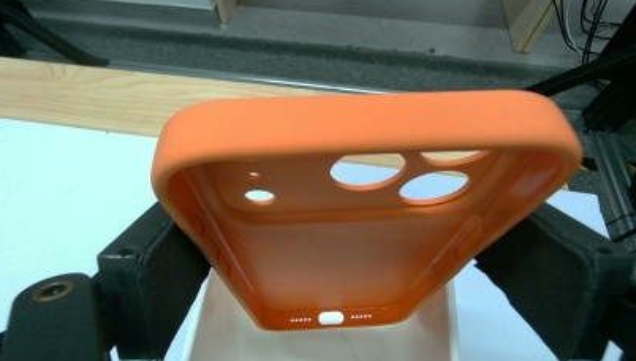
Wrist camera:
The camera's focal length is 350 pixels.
Query: distance from camera to the orange phone case located at x=359, y=205?
[A] 40 mm
[B] 10 mm
[C] 20 mm
[D] 78 mm
Result: D
Query: depth check: the surface at x=140, y=262 beyond the surface at x=46, y=162?
[A] Yes
[B] No
Result: B
Query: How far from the surface at x=46, y=162 is the orange phone case located at x=359, y=205?
[A] 306 mm
[B] 36 mm
[C] 149 mm
[D] 73 mm
Result: A
